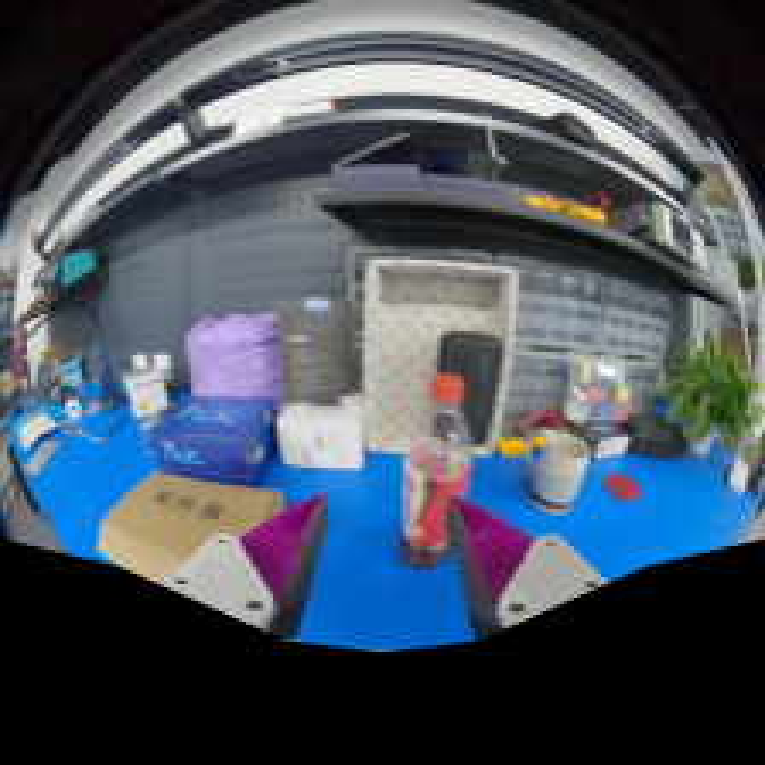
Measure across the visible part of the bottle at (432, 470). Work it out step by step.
Actual span: about 6.0 cm
Endpoints: (404, 469), (469, 472)
Span in the image = sqrt((469 - 404)^2 + (472 - 469)^2) = 65 px
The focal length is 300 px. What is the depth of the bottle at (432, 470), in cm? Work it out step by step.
Distance = focal length * actual span / span in the image = 300 * 6.0 / 65 = 27.7 cm
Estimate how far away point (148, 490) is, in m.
0.292
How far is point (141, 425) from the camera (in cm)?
57.7
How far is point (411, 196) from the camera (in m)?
0.369
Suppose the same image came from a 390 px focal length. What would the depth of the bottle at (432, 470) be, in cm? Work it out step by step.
Distance = focal length * actual span / span in the image = 390 * 6.0 / 65 = 36.0 cm
